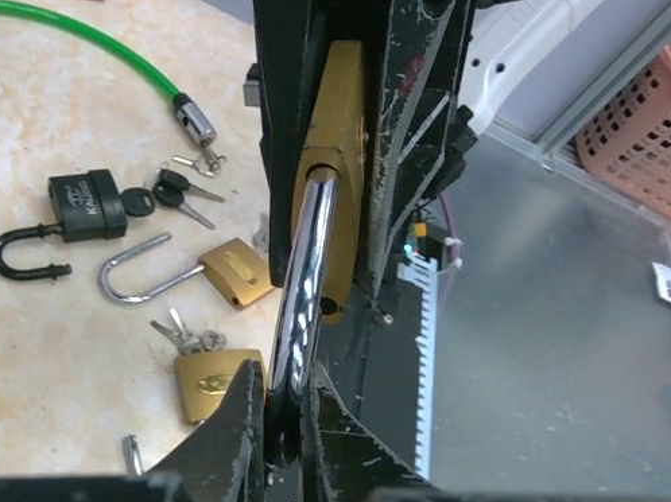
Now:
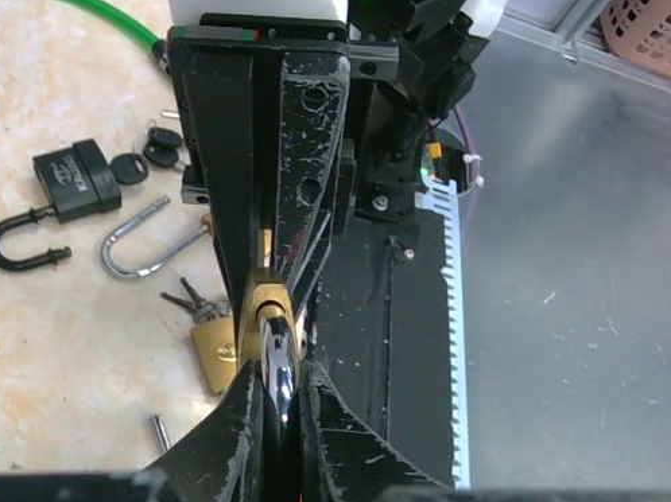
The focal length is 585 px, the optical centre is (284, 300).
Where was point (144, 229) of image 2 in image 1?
[143, 259]
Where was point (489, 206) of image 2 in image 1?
[465, 287]
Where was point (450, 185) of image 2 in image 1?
[431, 262]
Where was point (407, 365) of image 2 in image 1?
[376, 422]
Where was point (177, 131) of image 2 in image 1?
[186, 175]
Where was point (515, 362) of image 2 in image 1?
[477, 434]
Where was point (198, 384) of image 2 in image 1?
[176, 412]
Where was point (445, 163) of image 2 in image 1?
[427, 243]
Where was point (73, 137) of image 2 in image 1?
[88, 166]
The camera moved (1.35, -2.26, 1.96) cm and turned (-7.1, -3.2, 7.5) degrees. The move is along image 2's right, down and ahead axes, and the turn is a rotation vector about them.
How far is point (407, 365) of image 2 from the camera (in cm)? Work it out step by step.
Match in image 1: (376, 422)
Lens distortion: small
With the camera's turn undone = (376, 422) rotated by (7.1, 3.2, -7.5) degrees = (418, 334)
Shift in y = 334 - 365 = -31 px
Pixels from centre = 334 - 300 = 34 px
Depth = (focal length * move down - pixels from centre * move ahead) / shift = (585 * (-2.26) - 34 * 1.96) / (-31) = (-1322.1 - 66.64) / (-31) = -1388.74 / (-31) = 44.8 cm
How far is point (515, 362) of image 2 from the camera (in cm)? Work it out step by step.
Match in image 1: (477, 434)
Lens distortion: small
With the camera's turn undone = (477, 434) rotated by (7.1, 3.2, -7.5) degrees = (521, 333)
Shift in y = 333 - 362 = -29 px
Pixels from centre = 333 - 300 = 33 px
Depth = (focal length * move down - pixels from centre * move ahead) / shift = (585 * (-2.26) - 33 * 1.96) / (-29) = (-1322.1 - 64.68) / (-29) = -1386.78 / (-29) = 47.8 cm
